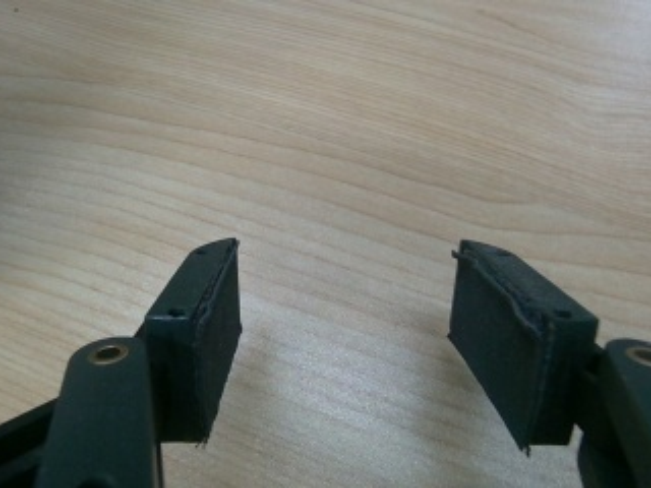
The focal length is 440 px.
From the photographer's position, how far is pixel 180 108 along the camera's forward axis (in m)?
0.163

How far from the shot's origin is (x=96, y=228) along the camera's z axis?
137 mm

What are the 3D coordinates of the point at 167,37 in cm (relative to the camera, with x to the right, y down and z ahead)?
(-6.7, -8.8, 18.5)

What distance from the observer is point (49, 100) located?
167mm

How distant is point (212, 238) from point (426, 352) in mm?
70

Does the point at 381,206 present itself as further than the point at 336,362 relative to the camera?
Yes

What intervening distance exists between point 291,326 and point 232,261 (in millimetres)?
37

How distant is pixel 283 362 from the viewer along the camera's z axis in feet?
0.381

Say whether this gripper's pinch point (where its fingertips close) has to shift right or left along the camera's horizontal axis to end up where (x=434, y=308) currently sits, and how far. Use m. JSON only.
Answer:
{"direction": "right", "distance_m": 0.025}

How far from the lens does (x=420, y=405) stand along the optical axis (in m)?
0.110

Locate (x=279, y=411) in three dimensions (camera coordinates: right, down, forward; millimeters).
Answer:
(-11, 42, 110)

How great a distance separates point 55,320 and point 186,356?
7.7 cm

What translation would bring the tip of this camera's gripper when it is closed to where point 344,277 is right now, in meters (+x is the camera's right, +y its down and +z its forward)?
(0.001, 0.003, 0.015)

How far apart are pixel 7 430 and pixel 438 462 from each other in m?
0.087

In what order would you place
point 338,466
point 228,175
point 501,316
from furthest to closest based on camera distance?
point 228,175 > point 338,466 > point 501,316

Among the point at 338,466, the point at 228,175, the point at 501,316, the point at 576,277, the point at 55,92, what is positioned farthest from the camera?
the point at 55,92

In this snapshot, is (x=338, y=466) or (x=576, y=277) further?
(x=576, y=277)

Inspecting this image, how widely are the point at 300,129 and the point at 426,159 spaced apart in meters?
0.045

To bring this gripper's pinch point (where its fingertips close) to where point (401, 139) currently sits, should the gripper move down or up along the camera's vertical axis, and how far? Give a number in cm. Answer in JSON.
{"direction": "up", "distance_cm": 4.2}

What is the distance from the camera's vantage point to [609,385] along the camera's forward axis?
0.063 meters

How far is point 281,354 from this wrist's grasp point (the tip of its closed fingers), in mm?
28

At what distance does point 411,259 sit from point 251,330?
5.0cm

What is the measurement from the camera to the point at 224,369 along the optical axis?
3.28 inches

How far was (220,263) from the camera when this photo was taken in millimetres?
86

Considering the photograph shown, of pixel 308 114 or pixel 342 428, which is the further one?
pixel 308 114

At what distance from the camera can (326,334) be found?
0.120 m

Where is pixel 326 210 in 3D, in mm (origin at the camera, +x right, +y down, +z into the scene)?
(0, -11, 139)
